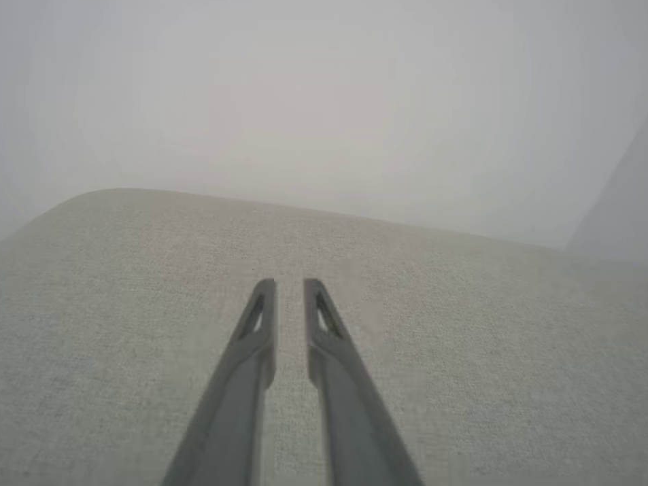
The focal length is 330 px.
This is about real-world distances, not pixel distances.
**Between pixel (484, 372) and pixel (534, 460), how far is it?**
about 59 millimeters

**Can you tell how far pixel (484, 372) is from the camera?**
about 260 millimeters

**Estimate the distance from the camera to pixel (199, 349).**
about 237 millimeters

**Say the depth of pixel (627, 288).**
about 385 millimeters

